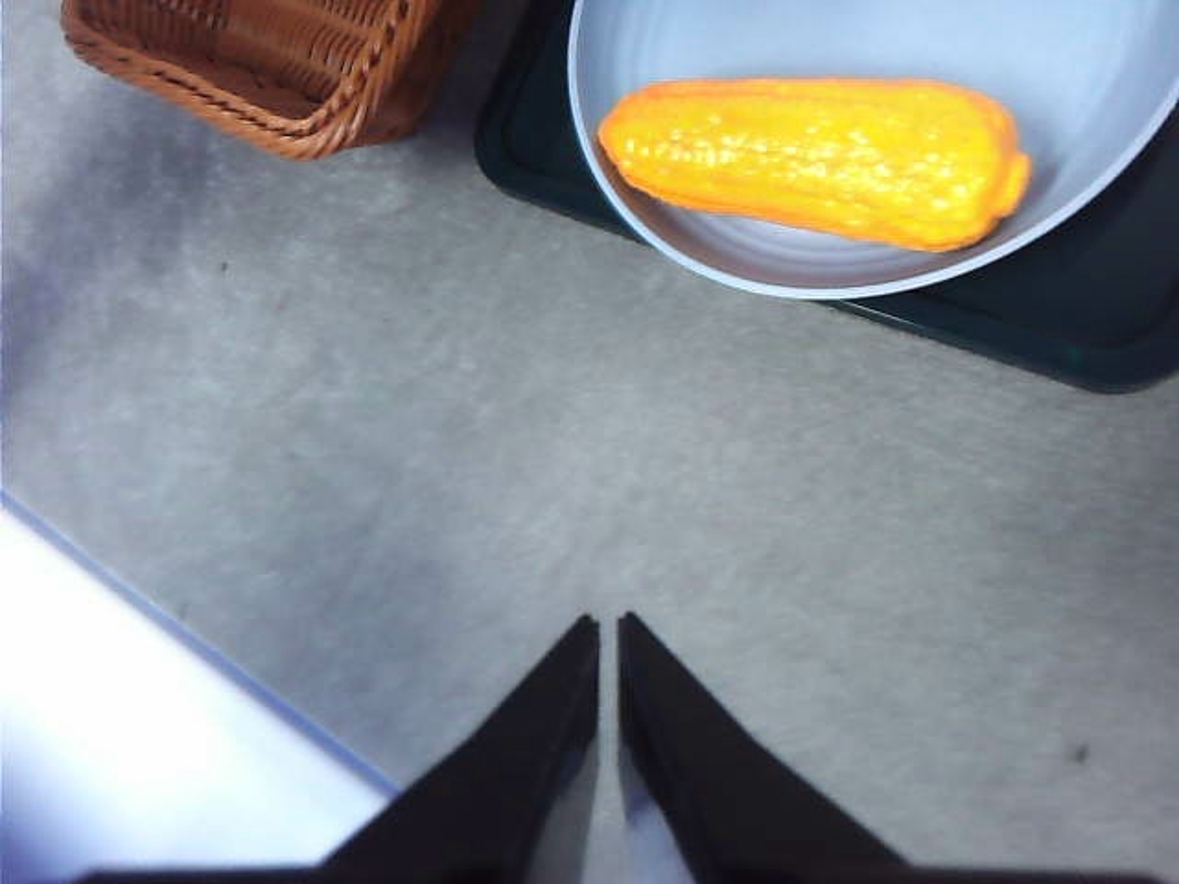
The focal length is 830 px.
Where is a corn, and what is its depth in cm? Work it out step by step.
Position in the image: (811, 161)
Edges: (598, 142), (1030, 172)
Apparent span = √((1030 − 598)² + (172 − 142)²) = 433 px
True span ≈ 13.7 cm
Distance from the camera = focal length × true span / apparent span = 830 × 13.7 / 433 = 26.3 cm
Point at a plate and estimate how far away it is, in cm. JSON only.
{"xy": [608, 111], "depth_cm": 30.3}
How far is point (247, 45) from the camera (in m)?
0.391
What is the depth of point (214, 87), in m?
0.320
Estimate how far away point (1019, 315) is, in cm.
26.0
